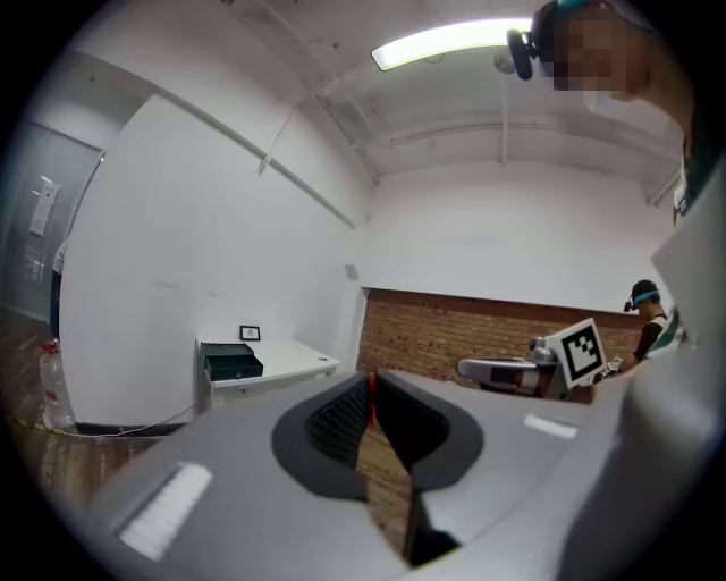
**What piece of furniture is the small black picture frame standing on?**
A white table

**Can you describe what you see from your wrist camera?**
I see my dark gripper fingers in front of a room with white walls, a low brick section, a white table holding a dark green box and a small frame, and people wearing head-mounted gear on the right.

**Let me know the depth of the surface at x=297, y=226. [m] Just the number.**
1.37

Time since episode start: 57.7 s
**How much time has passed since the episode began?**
57.7 s

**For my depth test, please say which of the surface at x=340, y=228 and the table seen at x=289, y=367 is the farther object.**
surface at x=340, y=228

